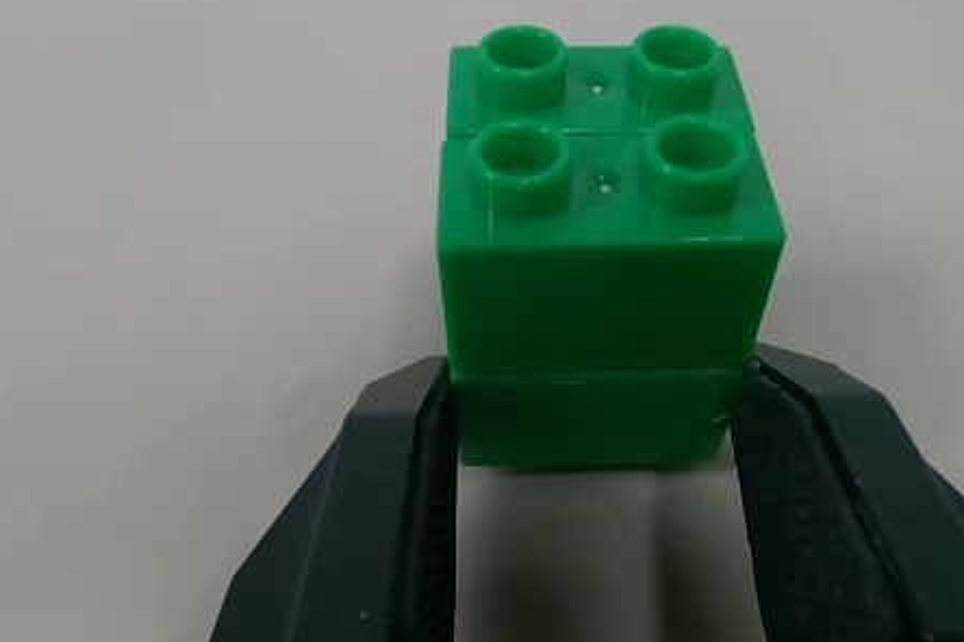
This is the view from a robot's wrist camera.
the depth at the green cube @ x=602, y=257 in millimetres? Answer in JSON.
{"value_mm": 80}
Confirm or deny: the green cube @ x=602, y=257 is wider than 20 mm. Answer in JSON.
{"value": true}
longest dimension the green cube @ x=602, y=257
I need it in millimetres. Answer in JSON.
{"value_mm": 51}
